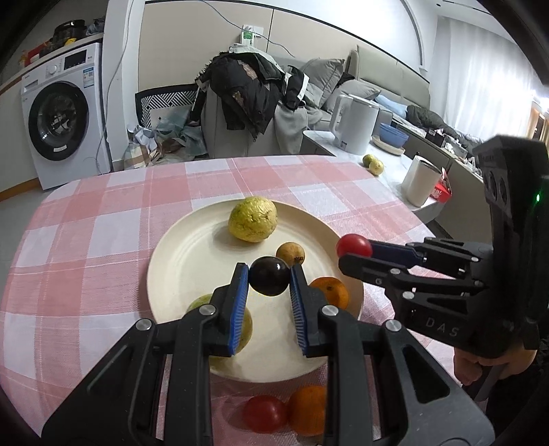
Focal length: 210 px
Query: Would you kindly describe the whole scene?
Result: A black robotic gripper reaches over a table with a pink and white checked cloth, where a pale round plate holds several pieces of what look like fruit. More round red and orange items lie near the front edge. Behind the table are a washing machine, a dark jacket draped over some furniture, cushions and a side counter with household items.
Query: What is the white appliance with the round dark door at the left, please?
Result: A washing machine.
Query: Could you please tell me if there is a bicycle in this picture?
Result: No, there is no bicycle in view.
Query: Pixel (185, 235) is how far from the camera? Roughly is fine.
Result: 8 in
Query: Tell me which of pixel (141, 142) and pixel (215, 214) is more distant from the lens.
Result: pixel (141, 142)
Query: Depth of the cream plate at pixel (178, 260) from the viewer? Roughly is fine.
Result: 7 in
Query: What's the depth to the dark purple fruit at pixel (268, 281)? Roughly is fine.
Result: 4 in
